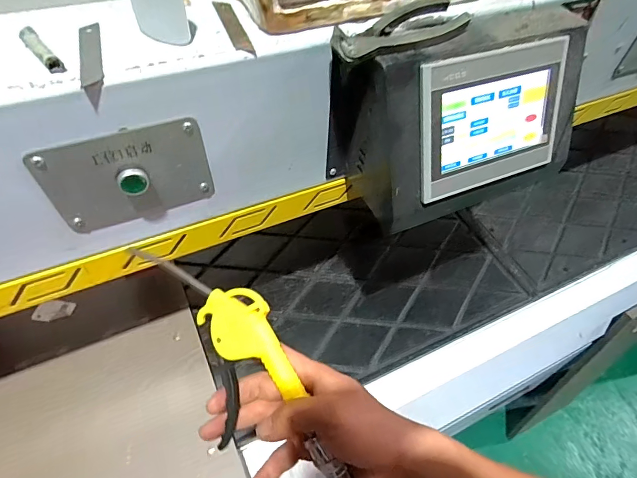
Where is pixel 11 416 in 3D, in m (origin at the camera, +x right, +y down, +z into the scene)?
(-0.440, 0.256, 0.598)

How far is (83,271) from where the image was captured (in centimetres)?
48.6

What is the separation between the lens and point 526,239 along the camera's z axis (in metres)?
0.858

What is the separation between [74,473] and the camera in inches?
22.32

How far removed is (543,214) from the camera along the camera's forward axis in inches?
36.13

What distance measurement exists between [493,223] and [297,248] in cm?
50.5

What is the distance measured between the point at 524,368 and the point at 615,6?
706mm

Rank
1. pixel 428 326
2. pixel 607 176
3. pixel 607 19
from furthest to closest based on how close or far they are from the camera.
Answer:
pixel 607 176, pixel 428 326, pixel 607 19

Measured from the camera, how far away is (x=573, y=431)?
56.82 inches

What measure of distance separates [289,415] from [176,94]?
0.292m

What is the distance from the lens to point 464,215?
2.869ft

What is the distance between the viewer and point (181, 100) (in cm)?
38.5

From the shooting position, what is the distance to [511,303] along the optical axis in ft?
2.518

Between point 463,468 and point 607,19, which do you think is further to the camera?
point 607,19

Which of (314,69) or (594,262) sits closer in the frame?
(314,69)

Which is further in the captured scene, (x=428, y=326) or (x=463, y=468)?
(x=428, y=326)

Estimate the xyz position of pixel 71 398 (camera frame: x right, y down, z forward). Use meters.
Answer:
(-0.365, 0.237, 0.613)

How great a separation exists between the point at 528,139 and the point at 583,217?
531mm

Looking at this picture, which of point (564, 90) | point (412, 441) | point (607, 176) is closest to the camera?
point (412, 441)

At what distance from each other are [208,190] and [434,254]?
50.4cm

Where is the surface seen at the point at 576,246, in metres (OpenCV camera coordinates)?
(0.576, 0.017, 0.885)

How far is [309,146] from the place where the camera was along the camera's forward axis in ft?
1.635

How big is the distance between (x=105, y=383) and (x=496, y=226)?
790 mm
